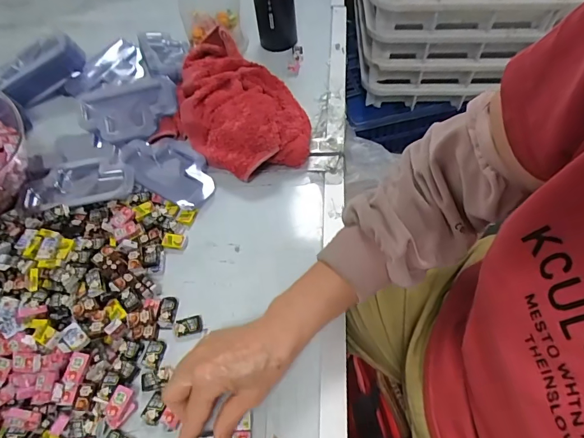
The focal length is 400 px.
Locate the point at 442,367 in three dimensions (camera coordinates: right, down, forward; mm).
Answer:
(139, 137, 369)

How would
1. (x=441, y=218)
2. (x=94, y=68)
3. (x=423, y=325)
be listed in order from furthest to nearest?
1. (x=94, y=68)
2. (x=423, y=325)
3. (x=441, y=218)

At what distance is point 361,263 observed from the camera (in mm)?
353

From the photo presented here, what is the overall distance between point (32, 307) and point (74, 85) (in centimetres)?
37.6

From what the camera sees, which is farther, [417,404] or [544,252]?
[417,404]

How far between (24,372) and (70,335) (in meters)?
0.049

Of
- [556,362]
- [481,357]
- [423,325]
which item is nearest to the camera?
[556,362]

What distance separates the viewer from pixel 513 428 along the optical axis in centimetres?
25.0

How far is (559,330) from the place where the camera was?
21.8 centimetres

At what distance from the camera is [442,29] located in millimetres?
724

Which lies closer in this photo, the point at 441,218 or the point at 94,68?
the point at 441,218

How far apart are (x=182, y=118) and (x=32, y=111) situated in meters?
0.279

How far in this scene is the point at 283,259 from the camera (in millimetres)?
460

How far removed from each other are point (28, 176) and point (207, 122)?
0.249 meters

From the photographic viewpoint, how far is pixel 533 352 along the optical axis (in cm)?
23.3

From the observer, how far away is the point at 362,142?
627 millimetres

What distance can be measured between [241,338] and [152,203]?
0.233m

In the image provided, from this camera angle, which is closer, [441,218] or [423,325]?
[441,218]

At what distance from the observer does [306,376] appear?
377mm

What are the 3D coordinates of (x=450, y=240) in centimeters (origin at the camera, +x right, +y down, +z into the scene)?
(14.0, 1.9, 35.3)

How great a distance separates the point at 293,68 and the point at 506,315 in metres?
0.498

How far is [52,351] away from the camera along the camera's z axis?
15.28 inches

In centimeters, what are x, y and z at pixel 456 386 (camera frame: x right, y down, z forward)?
(14.3, 14.6, 34.7)
